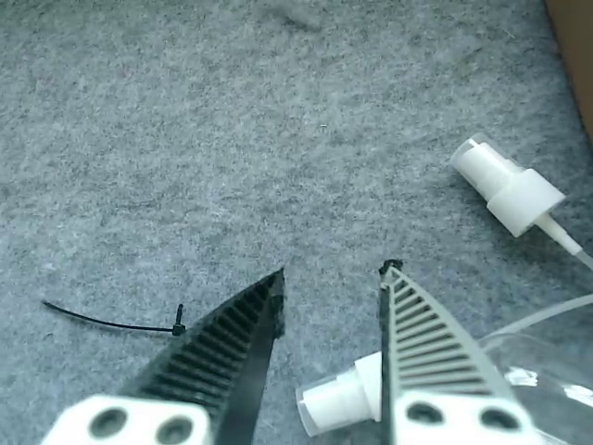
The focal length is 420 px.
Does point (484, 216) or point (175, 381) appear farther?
point (484, 216)

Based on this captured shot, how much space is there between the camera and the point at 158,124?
225 millimetres

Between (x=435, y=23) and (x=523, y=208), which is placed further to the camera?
(x=435, y=23)

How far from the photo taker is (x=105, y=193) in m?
0.219

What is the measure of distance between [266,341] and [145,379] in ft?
0.122

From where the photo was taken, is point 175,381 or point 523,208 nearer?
point 175,381

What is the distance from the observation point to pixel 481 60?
19.8cm

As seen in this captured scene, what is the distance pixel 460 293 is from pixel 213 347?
11.1 centimetres

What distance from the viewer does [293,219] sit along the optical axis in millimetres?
193

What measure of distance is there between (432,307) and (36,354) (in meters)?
0.187

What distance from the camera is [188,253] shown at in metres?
0.199

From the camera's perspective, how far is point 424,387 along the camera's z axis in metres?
0.081

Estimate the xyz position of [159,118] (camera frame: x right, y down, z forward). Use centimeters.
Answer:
(-7.4, -5.6, 22.6)

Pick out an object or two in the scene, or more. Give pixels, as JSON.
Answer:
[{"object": "black zip tie", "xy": [112, 323]}]

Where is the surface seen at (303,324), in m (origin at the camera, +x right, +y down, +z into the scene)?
(0.003, 0.044, 0.178)

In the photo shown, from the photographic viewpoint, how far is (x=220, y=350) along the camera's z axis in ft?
0.321

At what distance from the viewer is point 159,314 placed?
0.630 feet

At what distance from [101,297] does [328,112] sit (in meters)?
0.141
